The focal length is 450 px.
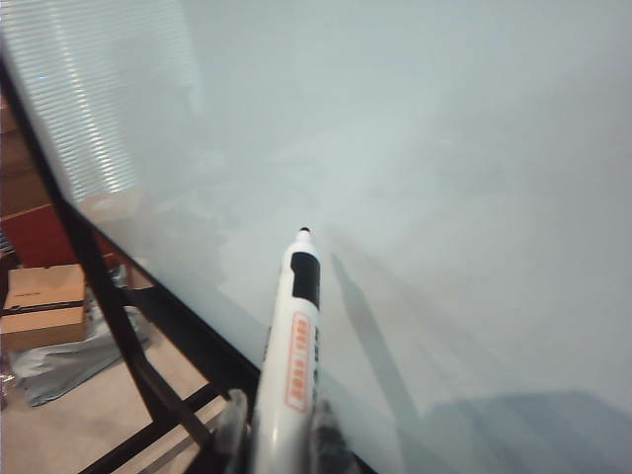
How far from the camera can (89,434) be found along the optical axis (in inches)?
64.89

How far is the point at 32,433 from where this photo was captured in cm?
167.3

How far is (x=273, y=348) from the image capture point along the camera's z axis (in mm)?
117

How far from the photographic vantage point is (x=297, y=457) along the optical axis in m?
0.09

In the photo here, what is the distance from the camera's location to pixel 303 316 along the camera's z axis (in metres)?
0.13

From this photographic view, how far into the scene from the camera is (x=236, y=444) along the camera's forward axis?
0.266 ft

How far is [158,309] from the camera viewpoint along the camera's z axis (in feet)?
1.70

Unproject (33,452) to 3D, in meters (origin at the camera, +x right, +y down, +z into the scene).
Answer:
(-1.025, 0.772, 1.590)

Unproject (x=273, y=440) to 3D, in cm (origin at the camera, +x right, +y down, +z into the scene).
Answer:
(-1.0, 4.2, 9.3)

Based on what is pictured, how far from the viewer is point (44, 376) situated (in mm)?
1897

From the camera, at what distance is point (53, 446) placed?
1607 mm

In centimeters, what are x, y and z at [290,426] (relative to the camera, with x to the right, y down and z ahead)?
(-0.7, 4.1, 9.7)
